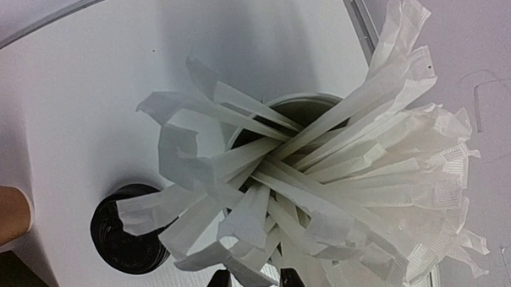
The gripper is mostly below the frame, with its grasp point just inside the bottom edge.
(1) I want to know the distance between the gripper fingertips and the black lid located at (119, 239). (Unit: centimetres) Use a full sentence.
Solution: The straight-line distance between the gripper tips and the black lid located at (119, 239) is 22.0 cm.
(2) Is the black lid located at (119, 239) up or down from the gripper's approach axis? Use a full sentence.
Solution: To aim directly at the black lid located at (119, 239), the end effector must shift, in its own frame, down.
